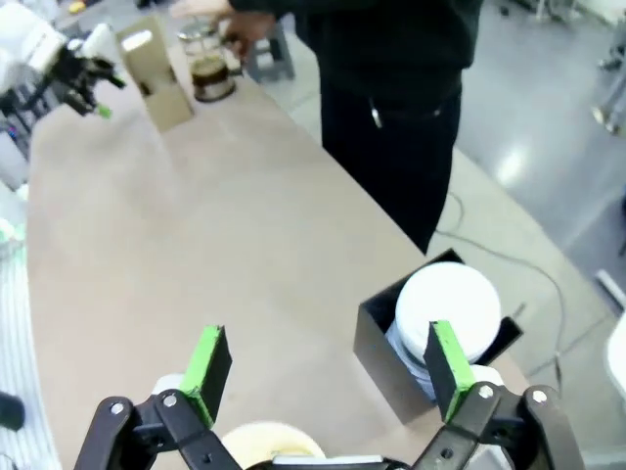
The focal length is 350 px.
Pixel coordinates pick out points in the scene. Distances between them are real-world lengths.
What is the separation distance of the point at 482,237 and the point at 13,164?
2896mm

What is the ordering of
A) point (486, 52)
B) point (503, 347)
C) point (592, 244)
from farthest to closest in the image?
point (486, 52) > point (592, 244) > point (503, 347)

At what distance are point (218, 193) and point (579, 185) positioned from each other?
6.841 feet

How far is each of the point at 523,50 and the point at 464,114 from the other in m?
1.53

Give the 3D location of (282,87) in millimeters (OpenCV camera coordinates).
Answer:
(-205, -1041, 2226)

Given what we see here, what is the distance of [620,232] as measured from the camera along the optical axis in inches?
58.03

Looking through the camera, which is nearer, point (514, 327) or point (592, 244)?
point (514, 327)

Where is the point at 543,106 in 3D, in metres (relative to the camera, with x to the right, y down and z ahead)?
(1.698, -1.011, 2.103)

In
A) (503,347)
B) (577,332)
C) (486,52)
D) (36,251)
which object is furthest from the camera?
(486,52)

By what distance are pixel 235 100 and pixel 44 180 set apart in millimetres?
485

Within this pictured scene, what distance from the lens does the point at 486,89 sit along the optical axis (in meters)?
2.19

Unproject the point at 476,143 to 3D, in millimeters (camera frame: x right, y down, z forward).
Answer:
(952, -581, 1869)

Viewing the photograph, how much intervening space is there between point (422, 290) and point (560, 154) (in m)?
2.22

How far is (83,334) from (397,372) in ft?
1.46

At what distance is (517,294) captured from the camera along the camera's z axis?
1.33 metres

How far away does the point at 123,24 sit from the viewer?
3.35 meters

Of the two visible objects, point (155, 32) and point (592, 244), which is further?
point (592, 244)

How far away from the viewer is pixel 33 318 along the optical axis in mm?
462

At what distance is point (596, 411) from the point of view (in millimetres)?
985

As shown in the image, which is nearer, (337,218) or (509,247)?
(337,218)

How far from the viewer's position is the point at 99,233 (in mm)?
547

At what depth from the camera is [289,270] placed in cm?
48.6

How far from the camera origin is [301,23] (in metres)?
0.55
